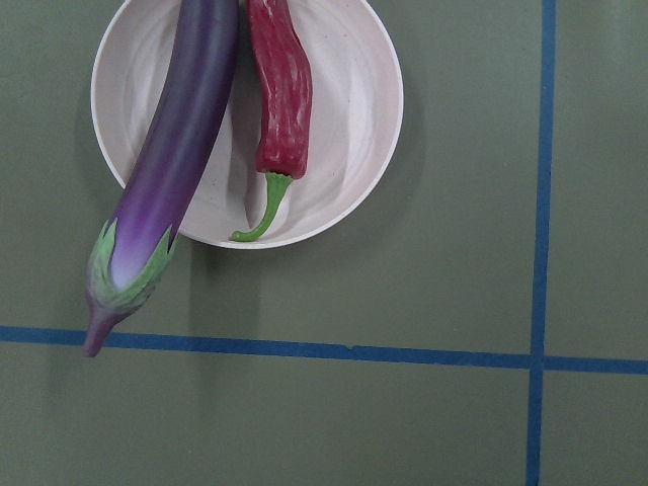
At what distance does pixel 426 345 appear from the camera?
329 millimetres

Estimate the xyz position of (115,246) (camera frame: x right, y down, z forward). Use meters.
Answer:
(-0.109, 0.001, 0.247)

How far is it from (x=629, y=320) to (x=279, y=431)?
0.857 ft

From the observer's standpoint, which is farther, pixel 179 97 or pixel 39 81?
pixel 39 81

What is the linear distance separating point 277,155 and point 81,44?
16.8 centimetres

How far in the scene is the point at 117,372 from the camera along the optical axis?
0.32m

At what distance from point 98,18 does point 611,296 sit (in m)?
0.41

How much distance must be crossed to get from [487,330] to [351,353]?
0.320ft

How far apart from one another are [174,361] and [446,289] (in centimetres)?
19.4

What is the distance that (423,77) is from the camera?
0.34 meters

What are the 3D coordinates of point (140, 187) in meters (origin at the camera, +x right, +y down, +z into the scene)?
(-0.103, -0.032, 0.264)

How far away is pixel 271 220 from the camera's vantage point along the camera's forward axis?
0.991ft

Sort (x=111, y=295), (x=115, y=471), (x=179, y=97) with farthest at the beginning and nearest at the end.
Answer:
1. (x=115, y=471)
2. (x=179, y=97)
3. (x=111, y=295)

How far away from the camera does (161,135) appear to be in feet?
0.90

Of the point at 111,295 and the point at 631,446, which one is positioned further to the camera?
the point at 631,446

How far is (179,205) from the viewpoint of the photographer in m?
0.27

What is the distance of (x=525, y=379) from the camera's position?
0.33 meters

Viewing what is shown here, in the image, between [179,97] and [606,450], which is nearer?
[179,97]

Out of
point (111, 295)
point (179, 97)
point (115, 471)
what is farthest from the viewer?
point (115, 471)

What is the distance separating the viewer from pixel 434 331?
0.33m

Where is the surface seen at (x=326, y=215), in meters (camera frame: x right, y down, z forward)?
(0.002, -0.020, 0.310)

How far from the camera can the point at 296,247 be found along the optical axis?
327mm

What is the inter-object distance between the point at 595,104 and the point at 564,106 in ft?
0.08
